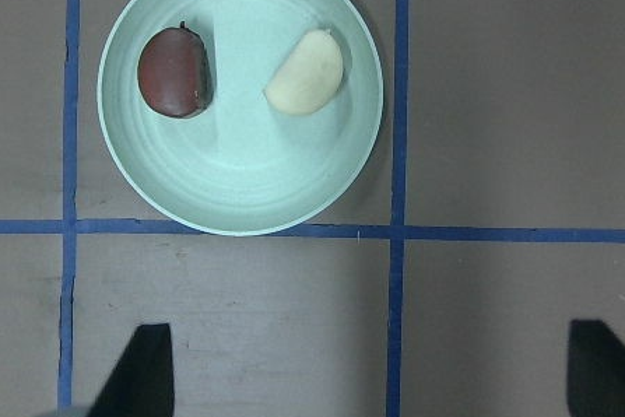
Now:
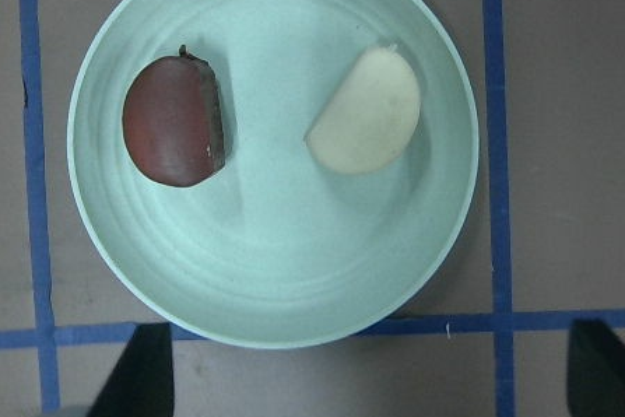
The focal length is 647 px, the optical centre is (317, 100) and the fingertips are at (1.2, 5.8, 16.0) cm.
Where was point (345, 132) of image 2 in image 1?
[290, 85]
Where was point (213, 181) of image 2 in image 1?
[197, 120]
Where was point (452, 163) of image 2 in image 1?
[365, 115]
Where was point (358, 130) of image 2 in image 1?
[299, 84]
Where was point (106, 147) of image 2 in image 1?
[124, 90]
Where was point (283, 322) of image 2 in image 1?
[240, 220]
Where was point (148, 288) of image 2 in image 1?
[147, 190]
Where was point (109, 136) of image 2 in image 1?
[127, 82]
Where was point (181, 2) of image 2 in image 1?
out of view
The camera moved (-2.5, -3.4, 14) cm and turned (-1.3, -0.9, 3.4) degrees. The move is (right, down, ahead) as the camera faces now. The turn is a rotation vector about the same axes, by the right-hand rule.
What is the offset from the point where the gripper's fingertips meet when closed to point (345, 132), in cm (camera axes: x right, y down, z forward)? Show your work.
Match in image 1: (290, 85)
Lens distortion: small
With the camera's turn undone = (290, 85) rotated by (1.3, 0.9, -3.4) degrees = (299, 72)
Disparity in y = 72 - 132 = -60 px
Pixels from centre = 72 - 100 = -28 px
Depth = (focal length * move down - pixels from centre * move ahead) / disparity = (647 * (-3.4) - (-28) * 14) / (-60) = (-2199.8 - (-392)) / (-60) = -1807.8 / (-60) = 30.1 cm
Right of the camera = (x - centre x) * depth / focal length = (345 - 317) * 30.1 / 647 = 1.3 cm
Down from the camera = (y - centre y) * depth / focal length = (132 - 100) * 30.1 / 647 = 1.5 cm
From the fingertips = (right, down, depth) - fingertips = (1.3, 1.5, 30.1) - (1.2, 5.8, 16.0) = (0.1, -4.3, 14.1) cm
Between the fingers? no
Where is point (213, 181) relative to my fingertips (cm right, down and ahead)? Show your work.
Match in image 1: (197, 120)
Lens distortion: small
With the camera's turn undone = (197, 120) rotated by (1.3, 0.9, -3.4) degrees = (208, 112)
Disparity in y = 112 - 181 = -69 px
Pixels from centre = 112 - 100 = 12 px
Depth = (focal length * move down - pixels from centre * move ahead) / disparity = (647 * (-3.4) - 12 * 14) / (-69) = (-2199.8 - 168) / (-69) = -2367.8 / (-69) = 34.3 cm
Right of the camera = (x - centre x) * depth / focal length = (213 - 317) * 34.3 / 647 = -5.5 cm
Down from the camera = (y - centre y) * depth / focal length = (181 - 100) * 34.3 / 647 = 4.3 cm
From the fingertips = (right, down, depth) - fingertips = (-5.5, 4.3, 34.3) - (1.2, 5.8, 16.0) = (-6.7, -1.5, 18.3) cm
Between the fingers? no
